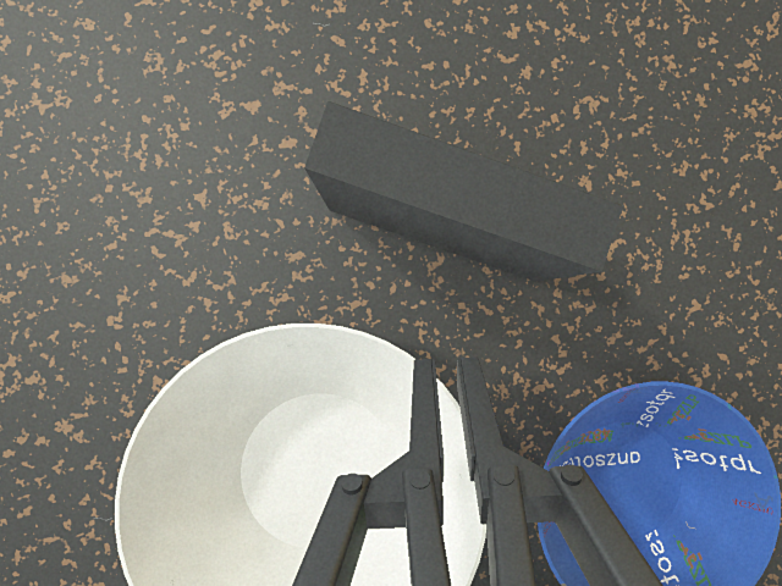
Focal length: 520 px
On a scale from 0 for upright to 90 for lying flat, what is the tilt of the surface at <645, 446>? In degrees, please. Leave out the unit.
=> 90
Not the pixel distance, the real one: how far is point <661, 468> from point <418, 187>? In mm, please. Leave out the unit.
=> 167
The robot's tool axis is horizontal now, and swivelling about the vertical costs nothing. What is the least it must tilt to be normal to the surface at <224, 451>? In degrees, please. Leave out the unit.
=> 38
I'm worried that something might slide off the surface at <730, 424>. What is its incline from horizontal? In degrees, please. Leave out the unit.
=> 61
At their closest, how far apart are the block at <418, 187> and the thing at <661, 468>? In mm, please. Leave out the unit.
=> 47
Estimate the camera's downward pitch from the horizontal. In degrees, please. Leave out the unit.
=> 89
